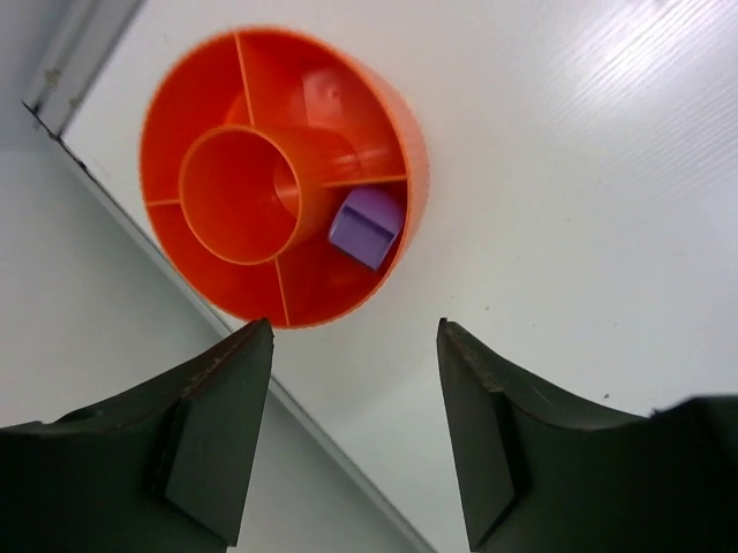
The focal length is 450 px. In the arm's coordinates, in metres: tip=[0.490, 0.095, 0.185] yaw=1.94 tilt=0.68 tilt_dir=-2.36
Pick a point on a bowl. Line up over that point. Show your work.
Bowl: at (219, 105)
Spot straight below the gripper: (440, 244)
Gap right in the image ≈ -0.112 m
Gap up in the image ≈ 0.085 m
Image right, in the arm's axes = (cos(yaw), sin(yaw)) = (cos(1.94), sin(1.94)) = (-0.361, 0.933)
Image up, in the arm's axes = (-sin(yaw), cos(yaw)) = (-0.933, -0.361)
Move = gap right × image right + gap up × image up = -0.112 × (-0.361, 0.933) + 0.085 × (-0.933, -0.361) = (-0.039, -0.135) m
New position = tip + move = (0.490, 0.095) + (-0.039, -0.135) = (0.451, -0.040) m
Length of the move = √((-0.039)² + (-0.135)²) = 0.141 m
Already lined up (within 0.02 m)? 0.141 ≥ 0.02, so no
